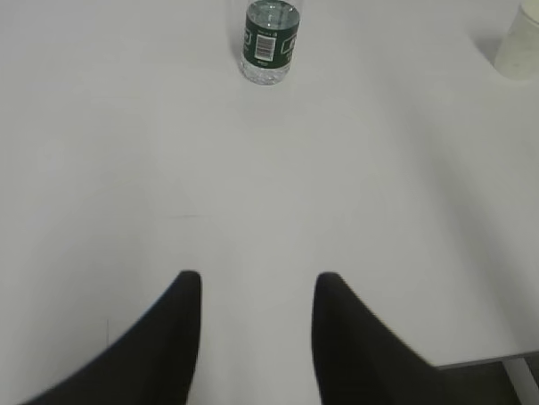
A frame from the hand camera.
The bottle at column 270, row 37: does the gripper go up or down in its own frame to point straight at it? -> Shift up.
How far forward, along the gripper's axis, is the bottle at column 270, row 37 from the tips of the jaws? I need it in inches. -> 16.1 in ahead.
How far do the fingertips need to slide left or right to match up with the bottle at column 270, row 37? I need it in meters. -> 0.013 m to the right.
